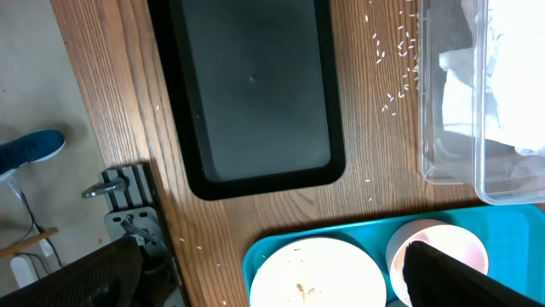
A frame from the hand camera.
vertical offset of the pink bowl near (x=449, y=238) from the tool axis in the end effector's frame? down: 6.8in
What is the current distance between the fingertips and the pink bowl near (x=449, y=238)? approximately 13.3in
